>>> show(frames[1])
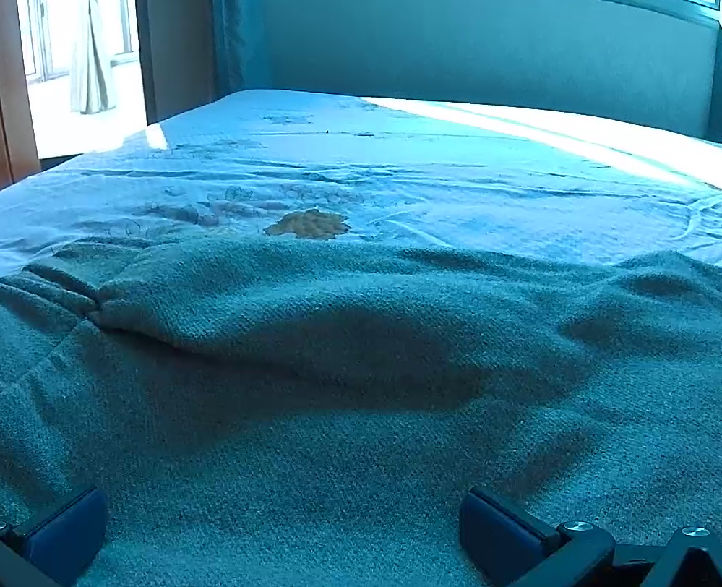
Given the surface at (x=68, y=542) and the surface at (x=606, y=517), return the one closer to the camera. The surface at (x=68, y=542).
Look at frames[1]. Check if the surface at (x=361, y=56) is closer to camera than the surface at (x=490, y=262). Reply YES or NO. NO.
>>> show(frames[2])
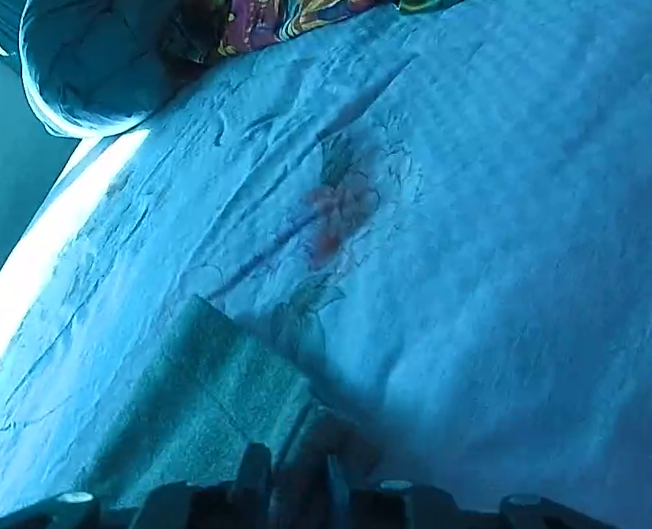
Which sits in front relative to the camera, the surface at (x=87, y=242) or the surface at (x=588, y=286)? The surface at (x=588, y=286).
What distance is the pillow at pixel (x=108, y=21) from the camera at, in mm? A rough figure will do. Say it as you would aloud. Six hundred seventy-nine millimetres.
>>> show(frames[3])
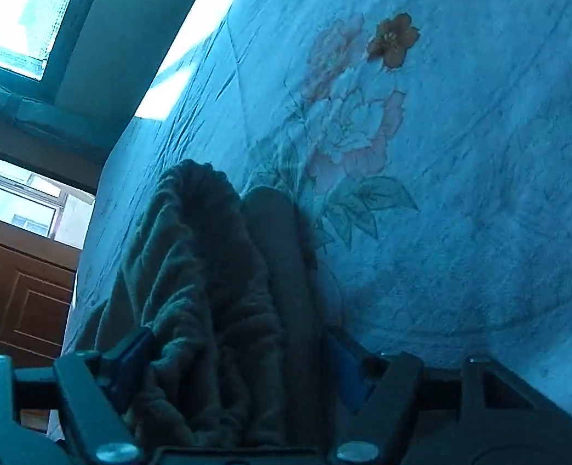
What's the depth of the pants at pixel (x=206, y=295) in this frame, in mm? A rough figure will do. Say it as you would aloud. One hundred thirty-eight millimetres.
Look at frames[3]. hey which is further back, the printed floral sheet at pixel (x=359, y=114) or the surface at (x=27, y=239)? The surface at (x=27, y=239).
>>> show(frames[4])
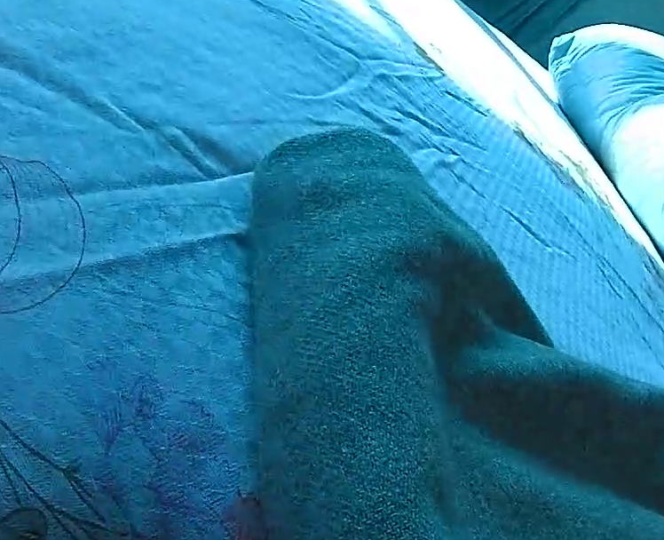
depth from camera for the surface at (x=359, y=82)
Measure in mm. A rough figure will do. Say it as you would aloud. Four hundred forty-two millimetres.
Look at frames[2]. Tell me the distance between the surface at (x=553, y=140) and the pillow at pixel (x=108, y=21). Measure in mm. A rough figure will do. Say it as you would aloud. Six hundred sixty-two millimetres.
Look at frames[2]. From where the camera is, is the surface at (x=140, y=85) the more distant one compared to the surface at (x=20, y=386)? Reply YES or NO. YES.
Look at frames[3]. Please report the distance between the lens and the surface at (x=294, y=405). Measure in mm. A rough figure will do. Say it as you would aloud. One hundred twenty-two millimetres.
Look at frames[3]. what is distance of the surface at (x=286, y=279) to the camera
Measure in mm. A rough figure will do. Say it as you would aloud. One hundred fifty millimetres.
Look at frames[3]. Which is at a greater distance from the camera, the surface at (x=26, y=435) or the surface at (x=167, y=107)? The surface at (x=167, y=107).
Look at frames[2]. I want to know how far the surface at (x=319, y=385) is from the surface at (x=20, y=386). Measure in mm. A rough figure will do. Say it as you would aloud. Four hundred nineteen millimetres.
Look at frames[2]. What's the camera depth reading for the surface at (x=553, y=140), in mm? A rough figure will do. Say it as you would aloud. One hundred eighty-nine millimetres.
